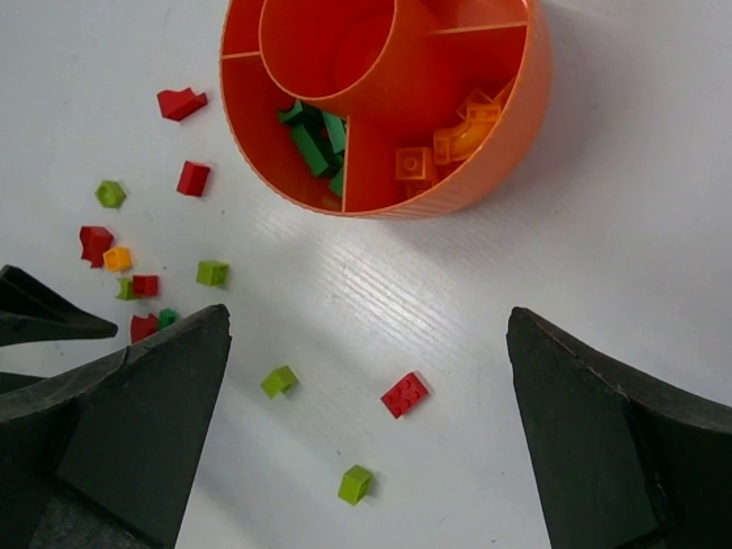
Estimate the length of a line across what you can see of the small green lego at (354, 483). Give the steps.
Actual size: about 2.1 cm
Edge pixels: (346, 501), (362, 468)
Size in pixels = sqrt((362 - 346)^2 + (501 - 468)^2) = 37 px
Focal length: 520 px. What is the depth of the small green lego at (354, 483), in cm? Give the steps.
Distance from the camera = focal length * actual size / size in pixels = 520 * 2.1 / 37 = 29.5 cm
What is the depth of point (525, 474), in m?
0.283
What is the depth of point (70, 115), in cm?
44.3
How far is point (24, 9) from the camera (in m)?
0.468
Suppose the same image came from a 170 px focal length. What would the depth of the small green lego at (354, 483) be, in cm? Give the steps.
Distance from the camera = focal length * actual size / size in pixels = 170 * 2.1 / 37 = 9.6 cm
